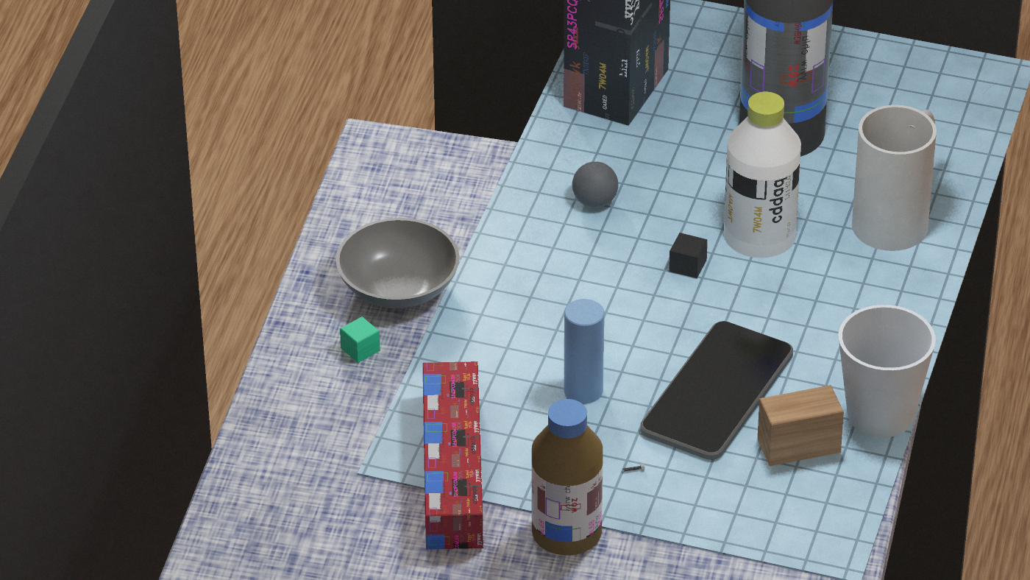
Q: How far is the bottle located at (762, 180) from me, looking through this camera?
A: 323 cm
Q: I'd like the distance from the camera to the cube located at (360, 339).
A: 318 cm
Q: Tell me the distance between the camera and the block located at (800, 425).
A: 307 cm
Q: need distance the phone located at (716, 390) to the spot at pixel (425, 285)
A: 27 cm
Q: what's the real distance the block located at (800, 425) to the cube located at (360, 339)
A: 38 cm
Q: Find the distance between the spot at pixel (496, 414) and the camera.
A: 314 cm
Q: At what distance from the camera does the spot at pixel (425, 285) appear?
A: 325 cm
